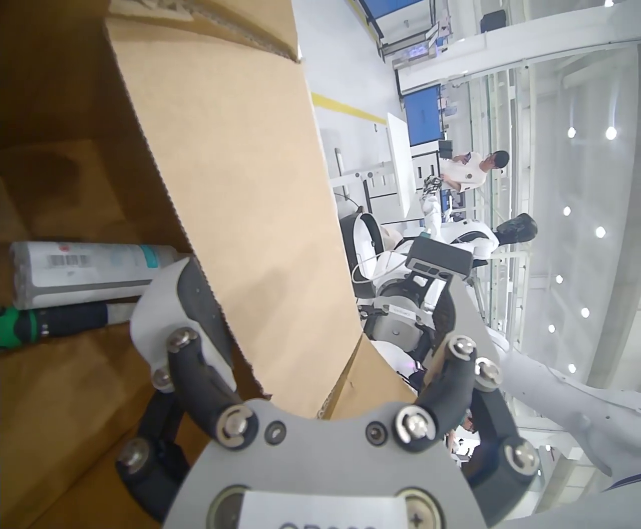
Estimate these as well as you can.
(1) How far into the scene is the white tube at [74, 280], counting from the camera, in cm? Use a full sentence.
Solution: Relative to the camera, the white tube at [74, 280] sits at a depth of 13.2 centimetres.
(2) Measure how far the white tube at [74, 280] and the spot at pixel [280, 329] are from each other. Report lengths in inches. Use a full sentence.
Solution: A string stretched from the white tube at [74, 280] to the spot at pixel [280, 329] would measure 4.9 inches.
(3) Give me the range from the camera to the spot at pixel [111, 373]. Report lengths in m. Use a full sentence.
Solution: From where the picture was taken, the spot at pixel [111, 373] is about 0.175 metres away.
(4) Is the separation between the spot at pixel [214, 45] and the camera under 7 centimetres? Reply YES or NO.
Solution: NO.
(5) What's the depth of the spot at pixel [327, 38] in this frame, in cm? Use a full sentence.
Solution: In this image, the depth of the spot at pixel [327, 38] is roughly 222.6 centimetres.
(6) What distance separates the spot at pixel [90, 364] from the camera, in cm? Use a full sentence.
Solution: The z-distance from the camera to the spot at pixel [90, 364] is 16.4 centimetres.
